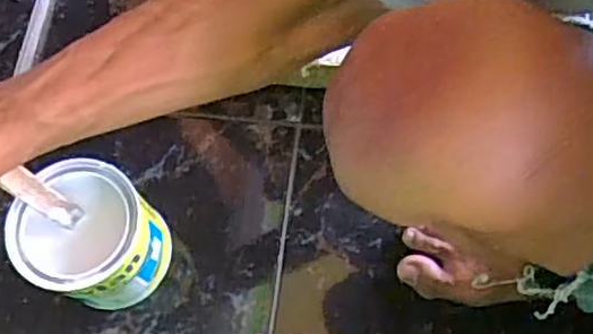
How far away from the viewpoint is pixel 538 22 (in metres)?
0.263

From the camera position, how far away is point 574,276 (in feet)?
1.153

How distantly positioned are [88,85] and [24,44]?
437 millimetres

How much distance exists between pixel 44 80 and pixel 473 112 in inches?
8.72

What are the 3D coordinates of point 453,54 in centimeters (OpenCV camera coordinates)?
(5.9, -4.2, 25.3)

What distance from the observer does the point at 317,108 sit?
708mm

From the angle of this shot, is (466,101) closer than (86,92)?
Yes

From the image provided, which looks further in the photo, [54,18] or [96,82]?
[54,18]

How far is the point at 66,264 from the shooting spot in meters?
0.578

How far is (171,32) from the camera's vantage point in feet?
1.162

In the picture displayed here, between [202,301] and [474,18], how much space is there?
1.509 feet

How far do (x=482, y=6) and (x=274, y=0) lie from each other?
130 millimetres

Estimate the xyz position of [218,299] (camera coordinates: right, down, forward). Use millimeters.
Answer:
(-73, 124, 651)

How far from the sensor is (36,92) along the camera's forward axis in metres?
0.348

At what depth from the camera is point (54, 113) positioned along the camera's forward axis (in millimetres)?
348

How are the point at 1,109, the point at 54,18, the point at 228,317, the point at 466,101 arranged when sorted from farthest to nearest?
1. the point at 54,18
2. the point at 228,317
3. the point at 1,109
4. the point at 466,101

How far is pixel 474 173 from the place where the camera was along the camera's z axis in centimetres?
25.3

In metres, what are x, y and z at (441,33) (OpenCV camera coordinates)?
(0.057, -0.052, 0.261)

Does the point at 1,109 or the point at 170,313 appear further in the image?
the point at 170,313

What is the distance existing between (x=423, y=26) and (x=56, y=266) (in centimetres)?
42.0

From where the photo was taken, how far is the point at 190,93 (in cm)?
36.9

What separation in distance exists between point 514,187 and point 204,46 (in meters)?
0.180

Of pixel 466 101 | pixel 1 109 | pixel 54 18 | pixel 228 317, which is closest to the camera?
pixel 466 101
